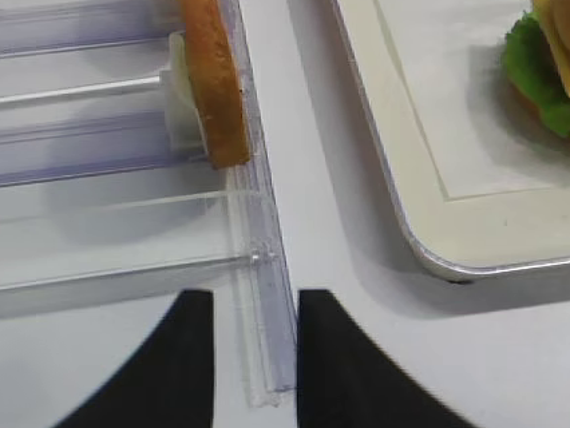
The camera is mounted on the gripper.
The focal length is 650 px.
What is the depth value of pixel (357, 162) (mm)? -> Roughly 378mm from the viewpoint.
How far is pixel (550, 137) from where the picture was taken (mm)? -> 382mm or so.
Estimate depth: pixel (535, 248). (Unit: mm) -> Pixel (535, 248) sits about 341mm away.
At what distance from the camera does pixel (103, 314) appear (mm)? -> Roughly 330mm from the viewpoint.
Pixel (113, 154) and pixel (542, 285): distance (mm)? -> Roughly 244mm.
Find out if pixel (542, 285) is farther than 600mm from the camera
Yes or no? -> no
Checking: how far is pixel (113, 154) from my camera right now (mm)? -> That's 380mm.
Estimate how far from the lens pixel (432, 162) is. (Unit: mm) -> Somewhere near 368mm.
